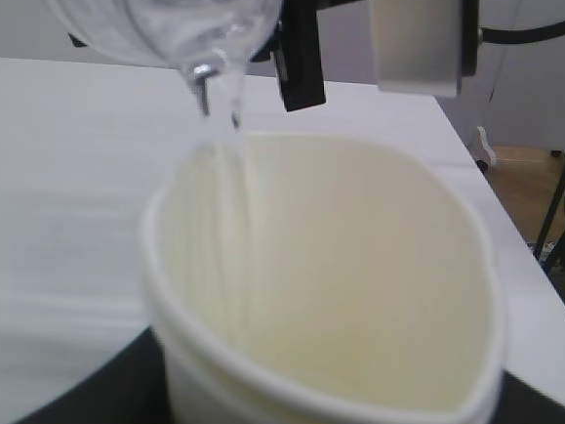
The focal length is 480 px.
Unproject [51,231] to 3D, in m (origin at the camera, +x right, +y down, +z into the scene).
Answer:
(-0.126, 0.010, 0.267)

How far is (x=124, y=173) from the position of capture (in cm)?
32.3

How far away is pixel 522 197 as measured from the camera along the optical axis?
1.60 meters

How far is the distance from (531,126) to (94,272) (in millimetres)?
1801

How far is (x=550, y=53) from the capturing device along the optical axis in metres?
1.55

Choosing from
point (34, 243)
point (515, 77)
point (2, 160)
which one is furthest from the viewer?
point (515, 77)

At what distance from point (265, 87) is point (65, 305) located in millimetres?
318

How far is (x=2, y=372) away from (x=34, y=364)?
11 mm

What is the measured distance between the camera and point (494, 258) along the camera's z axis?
0.26 metres

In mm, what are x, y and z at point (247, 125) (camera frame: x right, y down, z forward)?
(-29, -73, 402)

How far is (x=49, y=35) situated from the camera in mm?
529

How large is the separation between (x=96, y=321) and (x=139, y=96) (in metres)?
0.28

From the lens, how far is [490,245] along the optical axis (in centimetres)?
26.9

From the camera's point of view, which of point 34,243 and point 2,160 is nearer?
point 34,243

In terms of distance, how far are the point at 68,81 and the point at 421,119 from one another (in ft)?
1.08

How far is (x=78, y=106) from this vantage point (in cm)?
41.1

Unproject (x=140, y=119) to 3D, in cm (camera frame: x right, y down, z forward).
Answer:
(-11.7, -7.6, 39.6)

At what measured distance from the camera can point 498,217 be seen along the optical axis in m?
0.30

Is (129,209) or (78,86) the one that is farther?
(78,86)

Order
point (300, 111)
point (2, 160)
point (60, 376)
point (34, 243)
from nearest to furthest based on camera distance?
1. point (60, 376)
2. point (34, 243)
3. point (2, 160)
4. point (300, 111)

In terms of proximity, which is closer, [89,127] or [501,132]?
[89,127]

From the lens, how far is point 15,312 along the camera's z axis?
21.7cm

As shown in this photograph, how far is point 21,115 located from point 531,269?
383 mm
